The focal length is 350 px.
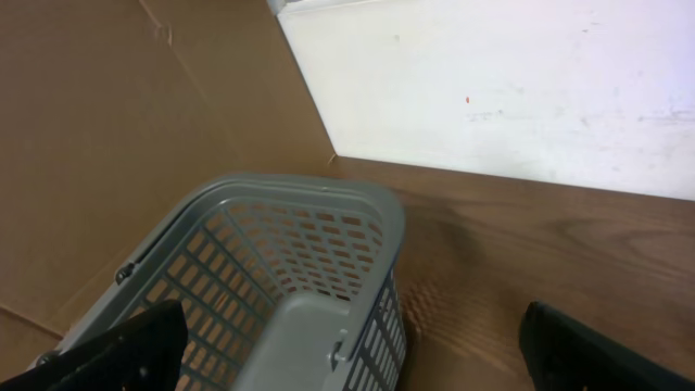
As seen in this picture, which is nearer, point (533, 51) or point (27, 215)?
point (27, 215)

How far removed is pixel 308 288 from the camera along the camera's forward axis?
0.583 m

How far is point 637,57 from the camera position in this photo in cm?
44.6

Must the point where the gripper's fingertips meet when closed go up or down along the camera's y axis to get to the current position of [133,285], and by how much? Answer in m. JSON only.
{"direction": "down", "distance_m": 0.064}

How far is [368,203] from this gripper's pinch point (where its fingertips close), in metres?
0.264

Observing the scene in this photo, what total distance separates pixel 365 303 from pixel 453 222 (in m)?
0.418

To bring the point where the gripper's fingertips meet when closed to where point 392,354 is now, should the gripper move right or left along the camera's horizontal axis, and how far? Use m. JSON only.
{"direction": "right", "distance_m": 0.050}

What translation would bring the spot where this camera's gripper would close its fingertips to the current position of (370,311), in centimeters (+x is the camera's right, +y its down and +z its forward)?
(1.7, 5.5, 17.7)

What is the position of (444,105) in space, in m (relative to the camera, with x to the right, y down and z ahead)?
(0.173, -0.165, 0.645)

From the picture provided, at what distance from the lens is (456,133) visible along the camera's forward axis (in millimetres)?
674

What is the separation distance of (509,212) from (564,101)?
0.202 meters

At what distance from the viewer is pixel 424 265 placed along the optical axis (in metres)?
0.608

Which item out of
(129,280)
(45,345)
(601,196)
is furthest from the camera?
(601,196)

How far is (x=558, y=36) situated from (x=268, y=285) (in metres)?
0.557

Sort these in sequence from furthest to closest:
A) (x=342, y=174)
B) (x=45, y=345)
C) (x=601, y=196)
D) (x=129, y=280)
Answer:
(x=342, y=174)
(x=601, y=196)
(x=45, y=345)
(x=129, y=280)

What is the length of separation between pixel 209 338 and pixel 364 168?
0.495m

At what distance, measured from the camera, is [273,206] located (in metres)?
0.451

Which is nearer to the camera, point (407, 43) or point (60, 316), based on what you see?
point (60, 316)

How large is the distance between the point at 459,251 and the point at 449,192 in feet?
0.470

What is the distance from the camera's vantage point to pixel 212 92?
1.963 ft

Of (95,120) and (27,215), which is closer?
(27,215)

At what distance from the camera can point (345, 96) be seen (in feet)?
2.468

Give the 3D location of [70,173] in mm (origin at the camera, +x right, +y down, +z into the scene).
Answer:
(-361, -30, 450)

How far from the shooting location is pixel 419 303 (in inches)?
22.08

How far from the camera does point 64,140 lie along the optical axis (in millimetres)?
439

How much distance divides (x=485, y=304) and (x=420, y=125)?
0.358 meters

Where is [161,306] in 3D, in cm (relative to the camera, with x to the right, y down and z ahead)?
(-4.7, 2.7, 8.7)
